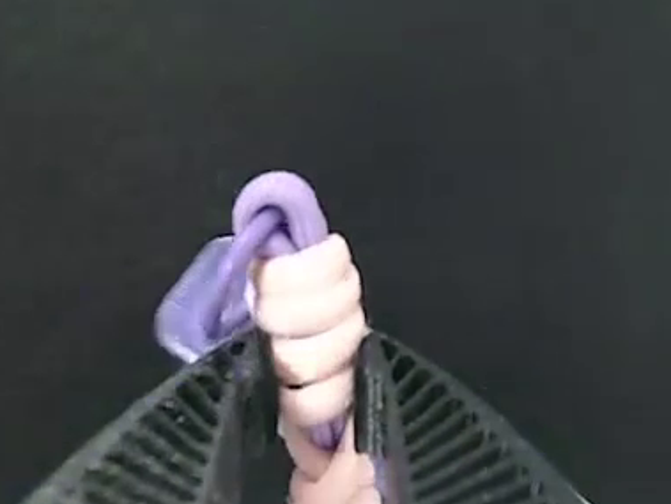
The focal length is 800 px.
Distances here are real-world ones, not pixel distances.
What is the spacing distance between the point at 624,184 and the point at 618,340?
6.8 cm

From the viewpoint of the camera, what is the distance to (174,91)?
12.90 inches

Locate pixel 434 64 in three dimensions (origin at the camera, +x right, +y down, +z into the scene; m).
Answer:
(0.043, -0.082, 0.344)

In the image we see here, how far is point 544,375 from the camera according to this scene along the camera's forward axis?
1.034 feet

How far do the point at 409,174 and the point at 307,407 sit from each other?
0.702 feet

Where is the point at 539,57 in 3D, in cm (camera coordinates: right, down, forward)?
(9.1, -8.7, 35.1)

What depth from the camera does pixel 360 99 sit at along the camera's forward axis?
0.336 meters

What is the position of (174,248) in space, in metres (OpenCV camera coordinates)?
(-0.062, -0.001, 0.311)

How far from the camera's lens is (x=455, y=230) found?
326mm

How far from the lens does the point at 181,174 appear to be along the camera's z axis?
0.319 metres

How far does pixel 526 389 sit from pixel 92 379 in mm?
163

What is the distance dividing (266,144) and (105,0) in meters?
0.091

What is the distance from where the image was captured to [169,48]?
1.089 ft

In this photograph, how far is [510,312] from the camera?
32.0cm

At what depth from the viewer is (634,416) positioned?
1.033 ft

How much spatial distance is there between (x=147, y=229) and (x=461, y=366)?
0.132 metres

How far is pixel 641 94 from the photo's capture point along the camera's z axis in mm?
353

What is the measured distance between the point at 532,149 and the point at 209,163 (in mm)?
136
